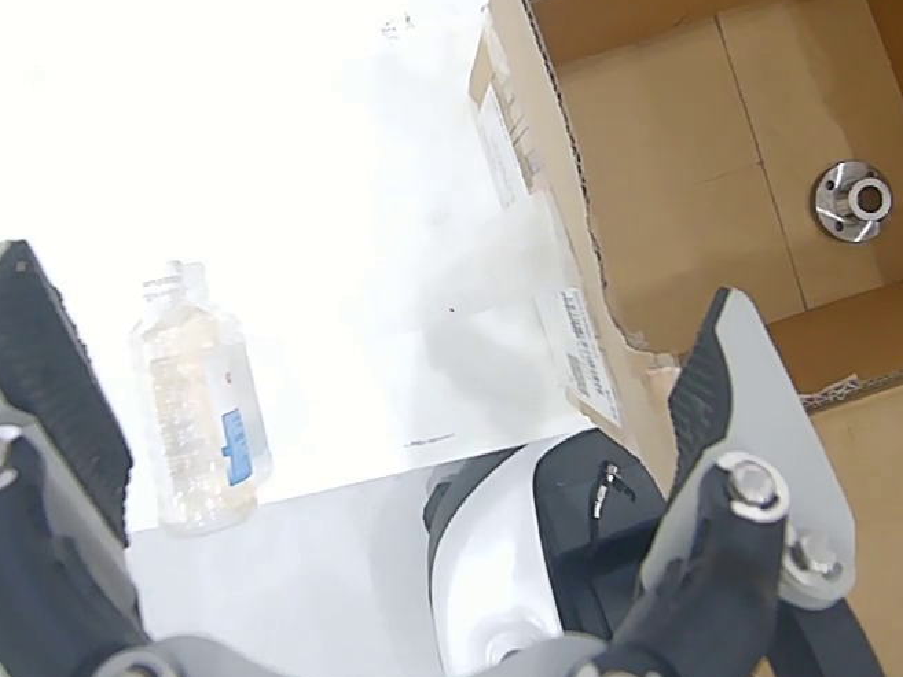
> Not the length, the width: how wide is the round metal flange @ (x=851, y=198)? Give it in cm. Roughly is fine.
5 centimeters
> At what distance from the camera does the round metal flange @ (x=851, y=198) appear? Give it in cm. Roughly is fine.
44 centimeters
